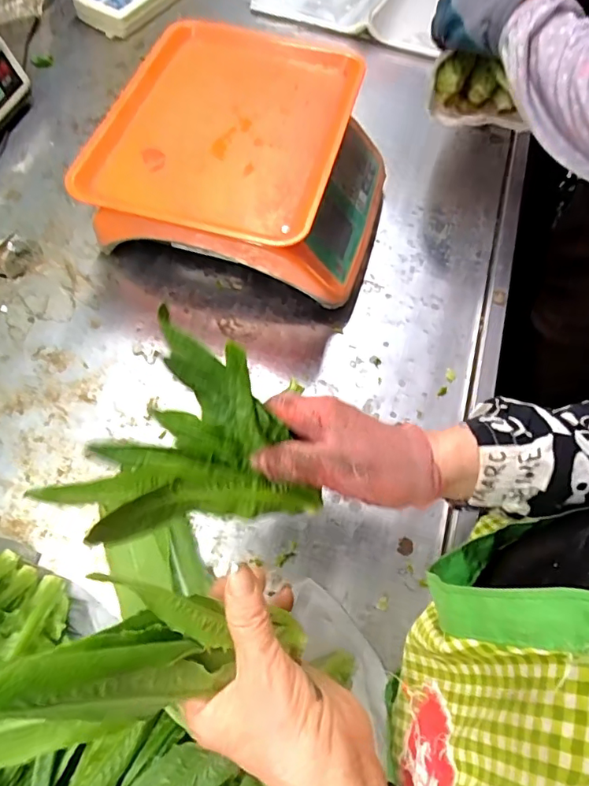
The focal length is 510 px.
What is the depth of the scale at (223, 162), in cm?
57.1
